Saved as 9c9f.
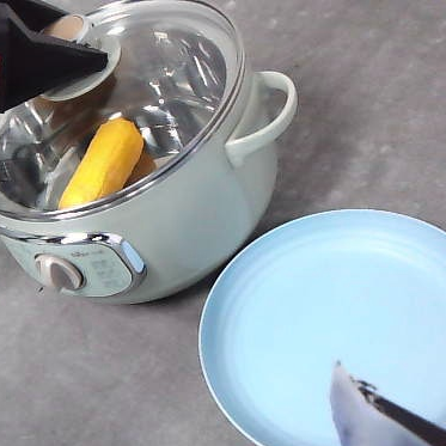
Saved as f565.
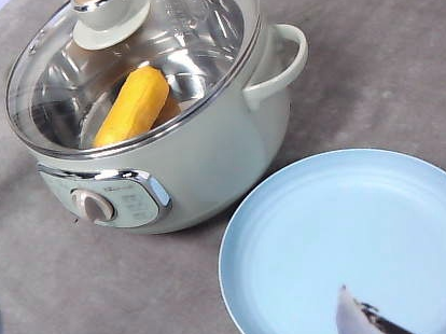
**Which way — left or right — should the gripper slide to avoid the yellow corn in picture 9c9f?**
right

